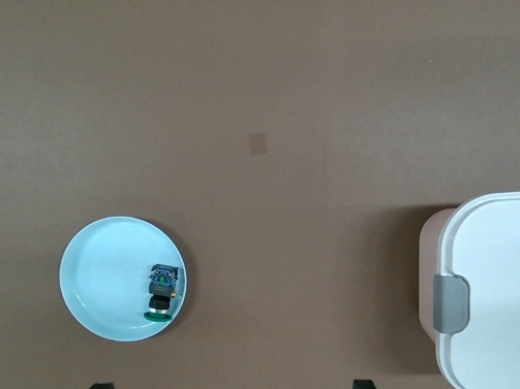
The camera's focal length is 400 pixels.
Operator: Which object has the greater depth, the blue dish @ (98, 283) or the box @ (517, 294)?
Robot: the blue dish
